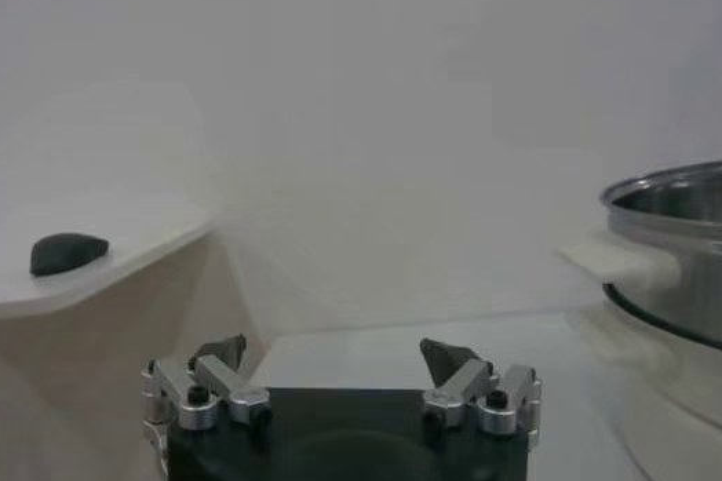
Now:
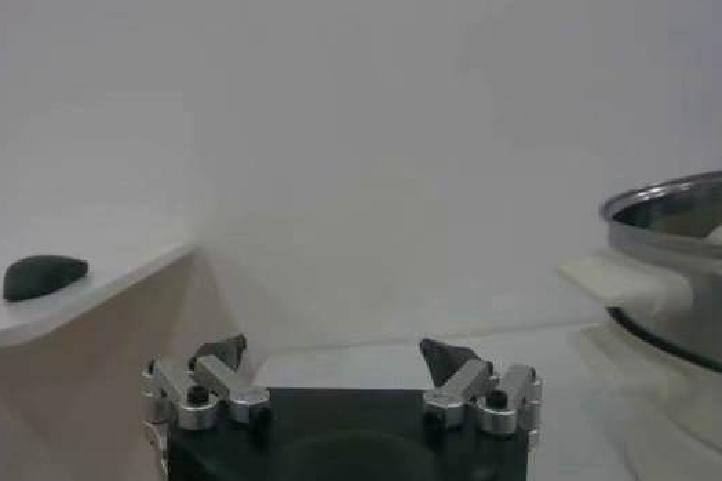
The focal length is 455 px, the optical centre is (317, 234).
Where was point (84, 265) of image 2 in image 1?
[105, 244]
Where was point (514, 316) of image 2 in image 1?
[517, 301]
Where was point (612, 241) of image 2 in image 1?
[611, 225]
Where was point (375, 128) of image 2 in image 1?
[386, 116]
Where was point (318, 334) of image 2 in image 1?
[327, 315]
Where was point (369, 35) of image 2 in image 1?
[382, 24]
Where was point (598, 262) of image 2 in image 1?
[596, 243]
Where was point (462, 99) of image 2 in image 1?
[471, 89]
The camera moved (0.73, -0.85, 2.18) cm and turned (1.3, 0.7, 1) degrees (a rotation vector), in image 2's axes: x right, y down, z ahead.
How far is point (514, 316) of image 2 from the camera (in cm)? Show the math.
Same point in image 1: (517, 301)
Lens distortion: small
Without the rotation = (517, 301) rotated by (-1.3, -0.7, -1) degrees = (512, 308)
Disparity in y = 308 - 316 = -8 px, too small to triangulate
Depth ≈ 65.6 cm
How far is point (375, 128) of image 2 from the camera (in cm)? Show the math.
Same point in image 1: (386, 116)
Lens distortion: small
Without the rotation = (386, 116) rotated by (-1.3, -0.7, -1) degrees = (378, 126)
Disparity in x = 378 - 375 = 3 px, too small to triangulate
Depth ≈ 62.9 cm
